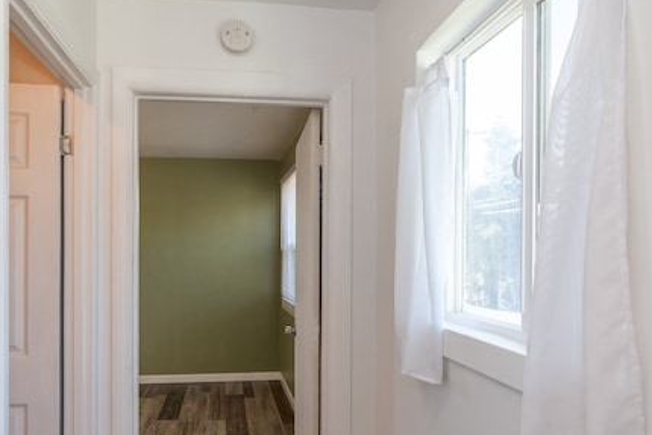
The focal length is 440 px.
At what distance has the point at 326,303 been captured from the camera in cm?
190

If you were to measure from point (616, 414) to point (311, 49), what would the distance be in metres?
1.68

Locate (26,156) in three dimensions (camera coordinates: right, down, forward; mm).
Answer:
(-1117, -226, 1543)

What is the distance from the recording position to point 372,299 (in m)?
1.89

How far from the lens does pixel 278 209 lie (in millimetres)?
4704

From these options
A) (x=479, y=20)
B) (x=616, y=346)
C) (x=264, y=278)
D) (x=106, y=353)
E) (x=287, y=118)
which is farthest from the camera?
(x=264, y=278)

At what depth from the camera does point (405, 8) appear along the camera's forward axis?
1.70 m

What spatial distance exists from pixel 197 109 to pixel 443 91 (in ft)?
7.12

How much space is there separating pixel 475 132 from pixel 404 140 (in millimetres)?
214

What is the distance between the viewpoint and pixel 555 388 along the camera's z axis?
0.82 metres

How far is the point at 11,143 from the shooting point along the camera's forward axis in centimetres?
154

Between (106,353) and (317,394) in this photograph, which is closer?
(106,353)

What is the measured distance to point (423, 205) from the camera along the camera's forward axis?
139 cm

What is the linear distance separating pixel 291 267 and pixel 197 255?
3.72 feet

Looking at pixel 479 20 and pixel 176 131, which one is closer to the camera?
pixel 479 20

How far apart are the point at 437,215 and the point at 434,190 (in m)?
0.08

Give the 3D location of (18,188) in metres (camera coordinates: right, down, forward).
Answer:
(-1.14, -0.11, 1.52)

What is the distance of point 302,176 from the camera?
7.69 ft

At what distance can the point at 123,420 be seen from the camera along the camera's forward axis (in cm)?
162

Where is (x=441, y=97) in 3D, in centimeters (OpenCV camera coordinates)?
(34, -35, 139)

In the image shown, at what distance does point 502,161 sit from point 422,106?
0.32 m

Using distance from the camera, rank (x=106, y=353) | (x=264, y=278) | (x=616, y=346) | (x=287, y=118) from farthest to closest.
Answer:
1. (x=264, y=278)
2. (x=287, y=118)
3. (x=106, y=353)
4. (x=616, y=346)

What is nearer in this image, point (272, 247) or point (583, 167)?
point (583, 167)
